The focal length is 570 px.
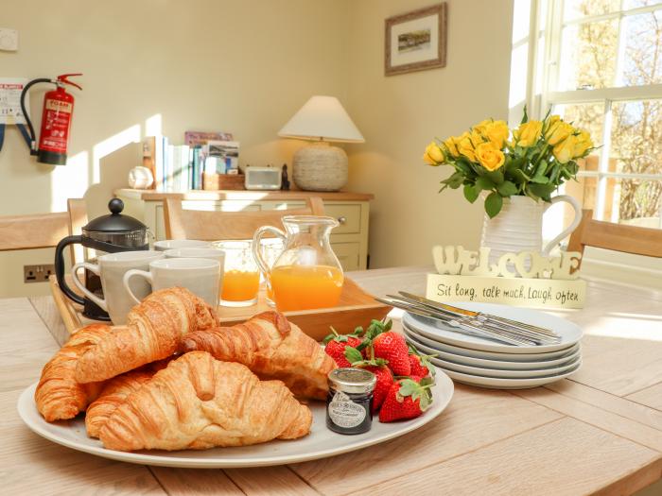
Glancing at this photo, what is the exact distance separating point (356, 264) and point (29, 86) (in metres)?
2.00

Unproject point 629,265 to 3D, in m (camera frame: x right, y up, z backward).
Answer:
(1.33, -0.08, -2.56)

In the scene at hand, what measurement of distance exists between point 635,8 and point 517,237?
1.83 m

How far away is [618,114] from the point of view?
103 inches

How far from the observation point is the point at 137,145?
10.7ft

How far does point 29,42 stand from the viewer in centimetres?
290

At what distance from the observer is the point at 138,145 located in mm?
3254

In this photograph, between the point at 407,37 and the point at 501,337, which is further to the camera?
the point at 407,37

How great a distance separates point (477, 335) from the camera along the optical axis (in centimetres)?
85

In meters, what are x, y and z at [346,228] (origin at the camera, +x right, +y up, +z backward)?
(0.09, 0.12, -3.44)

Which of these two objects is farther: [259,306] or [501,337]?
[259,306]

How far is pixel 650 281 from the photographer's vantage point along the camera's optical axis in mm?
2451

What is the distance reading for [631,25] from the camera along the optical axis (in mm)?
2541

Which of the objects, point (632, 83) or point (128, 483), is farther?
point (632, 83)

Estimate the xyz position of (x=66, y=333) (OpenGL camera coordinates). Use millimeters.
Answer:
(-438, -141, -953)

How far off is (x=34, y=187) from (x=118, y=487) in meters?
2.90

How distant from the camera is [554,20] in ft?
9.32

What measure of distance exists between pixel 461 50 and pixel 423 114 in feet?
1.37

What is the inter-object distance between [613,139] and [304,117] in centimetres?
162

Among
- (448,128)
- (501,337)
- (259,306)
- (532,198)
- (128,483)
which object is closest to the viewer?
(128,483)

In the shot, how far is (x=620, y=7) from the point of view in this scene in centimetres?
258

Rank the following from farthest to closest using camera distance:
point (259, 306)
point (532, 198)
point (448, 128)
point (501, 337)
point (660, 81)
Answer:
point (448, 128), point (660, 81), point (532, 198), point (259, 306), point (501, 337)

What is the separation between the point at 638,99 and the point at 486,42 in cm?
80
